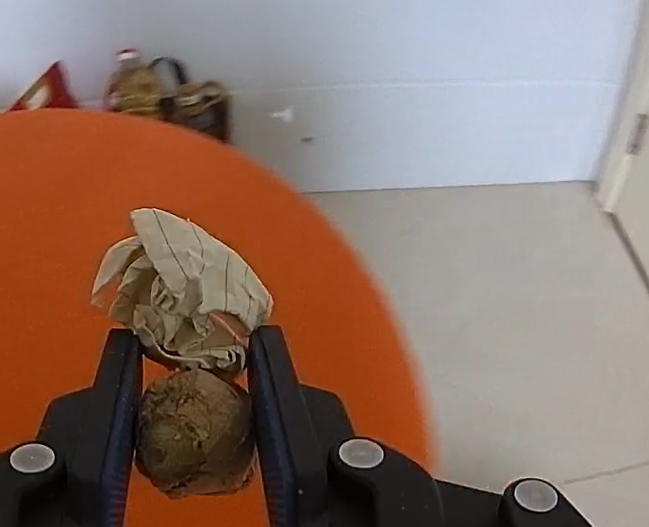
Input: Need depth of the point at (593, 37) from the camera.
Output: around 1.21 m
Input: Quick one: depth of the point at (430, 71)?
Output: around 1.25 m
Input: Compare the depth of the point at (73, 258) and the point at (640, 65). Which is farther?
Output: the point at (640, 65)
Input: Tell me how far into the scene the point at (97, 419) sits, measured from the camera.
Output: around 0.09 m
